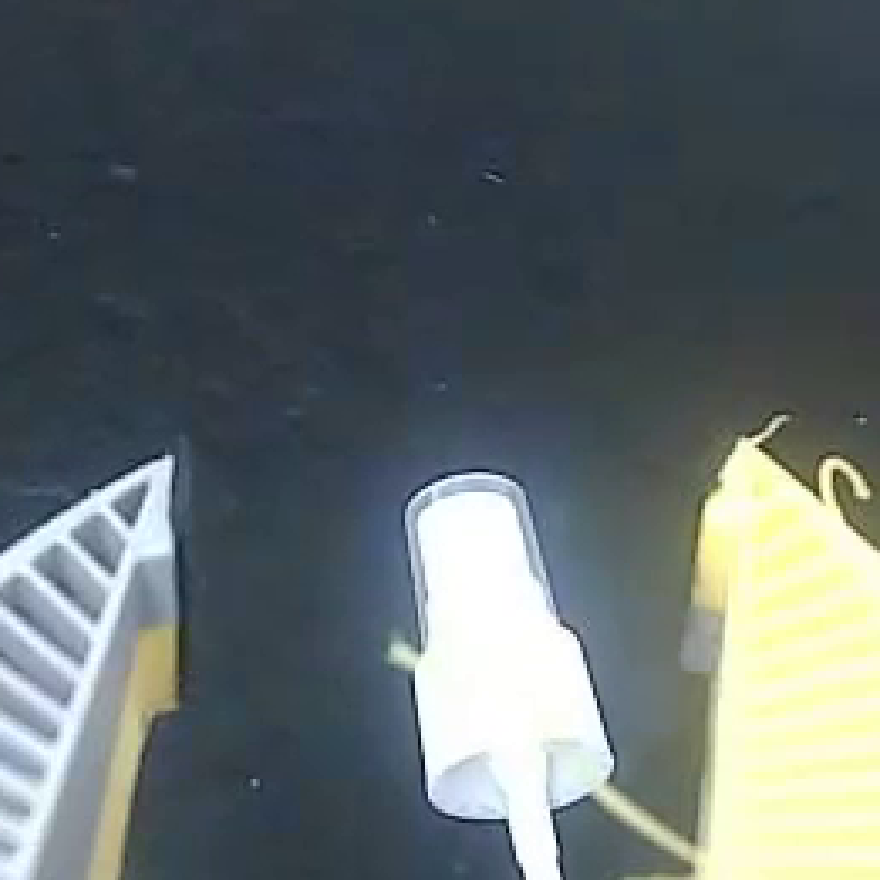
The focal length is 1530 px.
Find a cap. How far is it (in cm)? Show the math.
Position in the image: (500, 672)
Opposite edges: (444, 812), (610, 767)
Size in the image = √((610 - 444)² + (812 - 767)²) = 172 px
Real size ≈ 2.1 cm
Depth = focal length · real size / size in the image = 1530 · 2.1 / 172 = 18.7 cm
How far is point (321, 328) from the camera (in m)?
0.25
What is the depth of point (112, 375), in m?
0.24
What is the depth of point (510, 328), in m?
0.26
